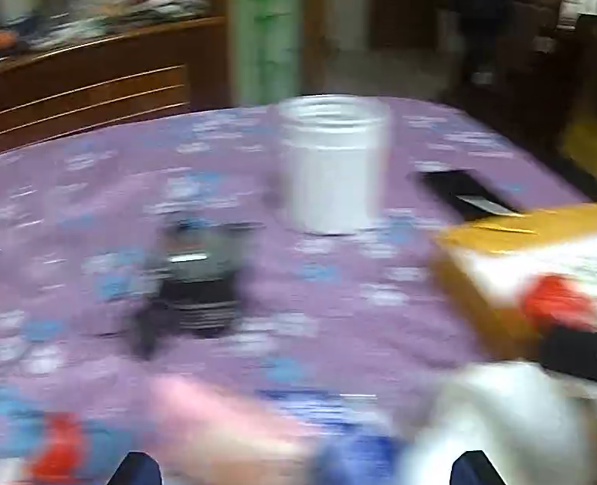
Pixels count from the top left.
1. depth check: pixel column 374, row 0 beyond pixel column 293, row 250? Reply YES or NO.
YES
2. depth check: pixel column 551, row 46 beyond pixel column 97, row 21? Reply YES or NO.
YES
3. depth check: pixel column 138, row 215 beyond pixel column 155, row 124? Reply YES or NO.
NO
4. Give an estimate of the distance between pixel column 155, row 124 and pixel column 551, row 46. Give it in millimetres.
3446 millimeters
